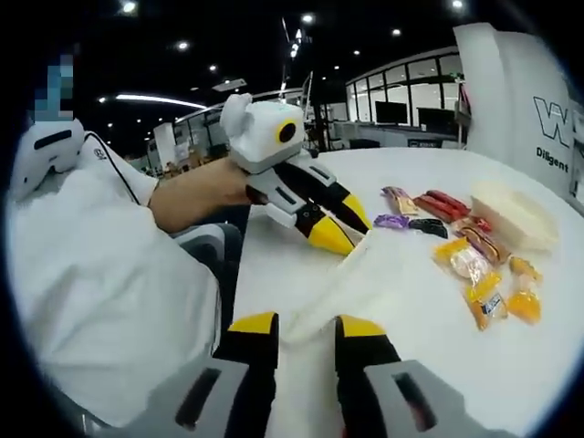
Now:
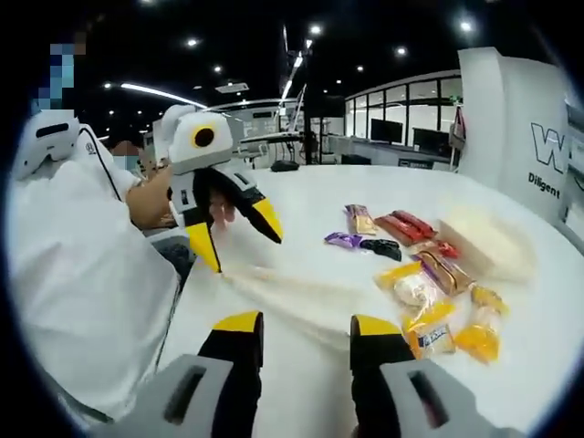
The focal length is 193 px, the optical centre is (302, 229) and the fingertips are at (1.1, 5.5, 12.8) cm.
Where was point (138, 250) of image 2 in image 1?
[169, 256]
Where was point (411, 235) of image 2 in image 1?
[450, 213]
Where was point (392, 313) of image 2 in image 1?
[452, 287]
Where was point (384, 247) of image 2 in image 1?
[430, 226]
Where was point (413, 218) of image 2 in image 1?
[447, 197]
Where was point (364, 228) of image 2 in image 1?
[407, 209]
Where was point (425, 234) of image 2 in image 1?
[461, 211]
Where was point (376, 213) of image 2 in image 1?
[411, 193]
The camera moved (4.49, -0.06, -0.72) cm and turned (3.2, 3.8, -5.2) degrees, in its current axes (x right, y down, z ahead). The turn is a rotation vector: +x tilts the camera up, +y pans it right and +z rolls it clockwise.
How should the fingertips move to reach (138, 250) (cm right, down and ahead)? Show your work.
Same point in image 1: (169, 256)
Lens distortion: too large to triangulate
Depth ~ 19.8 cm
Right of the camera ~ -23.4 cm
Down from the camera ~ 3.0 cm
Offset = (right, down, depth) - fingertips = (-23.4, 3.0, 19.8) - (1.1, 5.5, 12.8) = (-24.5, -2.5, 7.0) cm
Between the fingers? no
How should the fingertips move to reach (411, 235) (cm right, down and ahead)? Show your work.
Same point in image 1: (450, 213)
Lens distortion: too large to triangulate
Depth ~ 22.1 cm
Right of the camera ~ 14.0 cm
Down from the camera ~ 0.9 cm
Offset = (right, down, depth) - fingertips = (14.0, 0.9, 22.1) - (1.1, 5.5, 12.8) = (12.9, -4.6, 9.3) cm
Between the fingers? no
